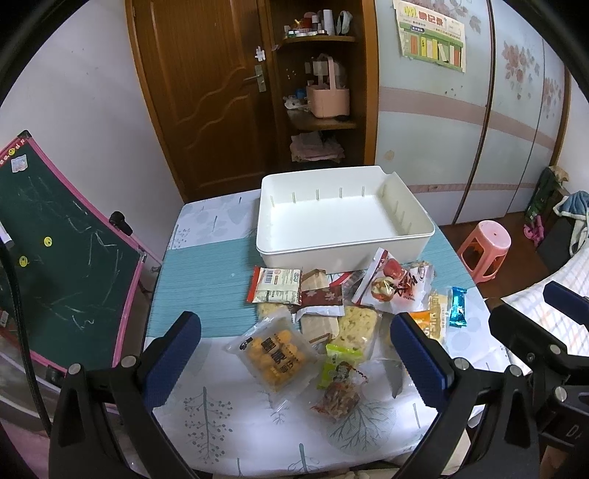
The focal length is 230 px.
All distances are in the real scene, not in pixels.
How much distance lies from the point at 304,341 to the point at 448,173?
130.6cm

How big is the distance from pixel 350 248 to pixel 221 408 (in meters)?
0.327

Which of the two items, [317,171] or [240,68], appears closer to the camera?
[317,171]

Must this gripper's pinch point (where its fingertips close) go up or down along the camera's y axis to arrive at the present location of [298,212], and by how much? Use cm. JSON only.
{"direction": "up", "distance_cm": 12.3}

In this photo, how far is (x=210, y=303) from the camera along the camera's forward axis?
1.314ft

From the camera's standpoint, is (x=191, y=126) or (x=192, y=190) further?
(x=192, y=190)

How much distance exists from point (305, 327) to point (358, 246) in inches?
6.02

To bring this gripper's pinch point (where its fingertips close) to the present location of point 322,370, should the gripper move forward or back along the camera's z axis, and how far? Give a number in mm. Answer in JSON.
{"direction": "forward", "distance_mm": 148}

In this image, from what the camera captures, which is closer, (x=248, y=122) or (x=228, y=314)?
(x=228, y=314)

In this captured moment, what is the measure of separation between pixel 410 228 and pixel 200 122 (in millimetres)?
1493

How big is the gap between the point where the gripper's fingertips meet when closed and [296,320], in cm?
21.4

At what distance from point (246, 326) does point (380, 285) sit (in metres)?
0.228

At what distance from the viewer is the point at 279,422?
25.0cm

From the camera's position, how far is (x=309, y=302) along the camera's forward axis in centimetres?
33.2

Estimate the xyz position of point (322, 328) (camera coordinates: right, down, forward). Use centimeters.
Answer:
(4.4, 11.7, 31.6)

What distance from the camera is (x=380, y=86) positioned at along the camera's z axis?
71.2 cm

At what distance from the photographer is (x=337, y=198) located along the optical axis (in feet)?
1.853

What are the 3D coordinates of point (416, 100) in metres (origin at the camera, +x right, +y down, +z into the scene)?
(0.562, -0.676, 0.747)

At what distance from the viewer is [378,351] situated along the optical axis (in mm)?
306

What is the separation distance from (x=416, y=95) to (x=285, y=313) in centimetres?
104.9

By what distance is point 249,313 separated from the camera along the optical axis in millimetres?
380

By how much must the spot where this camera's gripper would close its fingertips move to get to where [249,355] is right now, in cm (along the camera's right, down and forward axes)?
(-6.2, 11.7, 16.3)

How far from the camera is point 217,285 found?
427 mm

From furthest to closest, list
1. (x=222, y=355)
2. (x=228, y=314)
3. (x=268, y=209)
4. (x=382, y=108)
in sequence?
(x=382, y=108)
(x=268, y=209)
(x=228, y=314)
(x=222, y=355)

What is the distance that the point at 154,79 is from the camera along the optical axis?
3.202 ft

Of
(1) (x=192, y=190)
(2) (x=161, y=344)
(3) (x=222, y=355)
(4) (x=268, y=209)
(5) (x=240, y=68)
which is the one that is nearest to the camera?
(2) (x=161, y=344)

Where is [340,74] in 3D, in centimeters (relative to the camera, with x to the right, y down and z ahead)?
(22.4, -81.2, 80.3)
